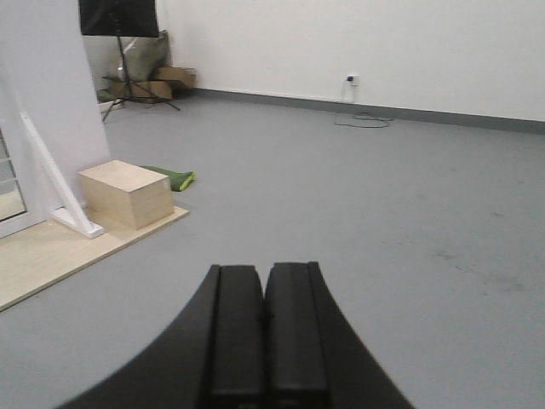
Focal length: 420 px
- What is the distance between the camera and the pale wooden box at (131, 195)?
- 196.5 centimeters.
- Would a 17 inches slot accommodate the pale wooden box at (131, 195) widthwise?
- Yep.
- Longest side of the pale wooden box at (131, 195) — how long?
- 52.5 centimeters.
